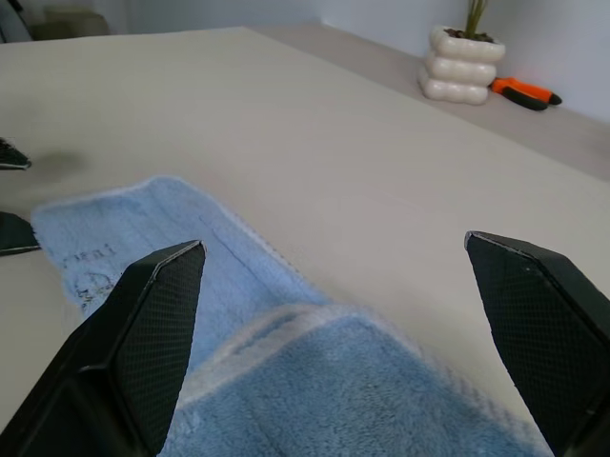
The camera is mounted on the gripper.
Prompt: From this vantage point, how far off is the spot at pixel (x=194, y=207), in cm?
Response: 26.2 centimeters

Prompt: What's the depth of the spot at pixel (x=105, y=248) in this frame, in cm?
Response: 22.7 centimeters

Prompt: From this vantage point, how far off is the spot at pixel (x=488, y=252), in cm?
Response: 9.1 centimeters

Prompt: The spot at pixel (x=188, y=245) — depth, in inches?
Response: 3.7 inches

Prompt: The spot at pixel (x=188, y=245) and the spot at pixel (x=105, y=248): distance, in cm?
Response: 16.0 centimeters

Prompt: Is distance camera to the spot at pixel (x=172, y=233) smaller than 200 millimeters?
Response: No

